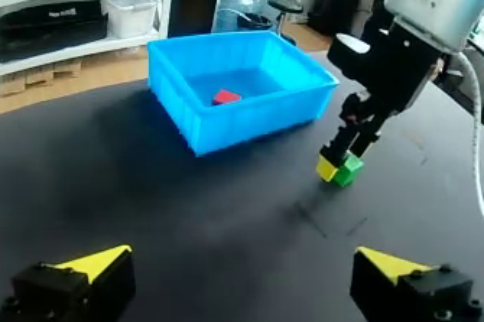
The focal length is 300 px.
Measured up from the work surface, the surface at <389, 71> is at 156 mm.
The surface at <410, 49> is 186 mm above the work surface.
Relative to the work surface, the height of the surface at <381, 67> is 155 mm.
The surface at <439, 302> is 191 mm above the work surface.
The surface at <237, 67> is 15 mm above the work surface.
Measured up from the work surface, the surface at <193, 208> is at 0 mm.
